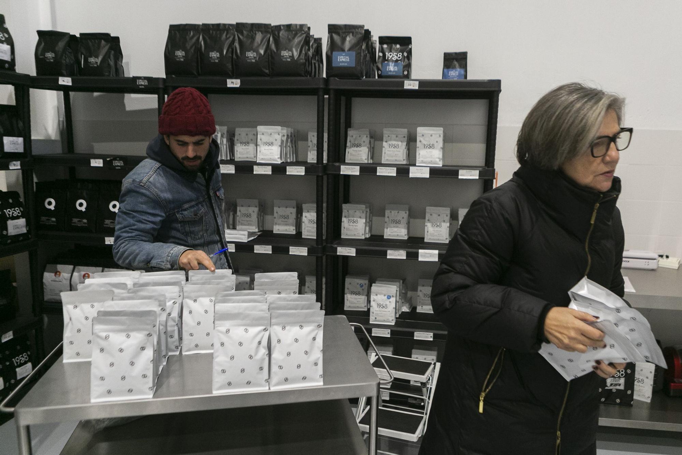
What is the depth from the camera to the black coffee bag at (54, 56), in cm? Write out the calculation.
Opposite edges: (56, 30), (56, 76)
Real span parallel to the image plane ≈ 30.4 cm
Apparent span = 76 - 30 = 46 px
Focal length ≈ 480 px
Depth = focal length · real span / apparent span = 480 · 30.4 / 46 = 317.2 cm
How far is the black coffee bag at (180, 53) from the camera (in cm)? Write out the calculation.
Opposite edges: (182, 24), (182, 76)
Real span parallel to the image plane ≈ 33.6 cm
Apparent span = 76 - 24 = 52 px
Depth = focal length · real span / apparent span = 480 · 33.6 / 52 = 310.2 cm
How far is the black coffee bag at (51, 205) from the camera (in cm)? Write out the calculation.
Opposite edges: (51, 181), (51, 230)
Real span parallel to the image plane ≈ 35.2 cm
Apparent span = 230 - 181 = 49 px
Depth = focal length · real span / apparent span = 480 · 35.2 / 49 = 344.8 cm
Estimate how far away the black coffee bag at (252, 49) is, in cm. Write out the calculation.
Opposite edges: (252, 23), (252, 76)
Real span parallel to the image plane ≈ 33.9 cm
Apparent span = 76 - 23 = 53 px
Depth = focal length · real span / apparent span = 480 · 33.9 / 53 = 307.0 cm
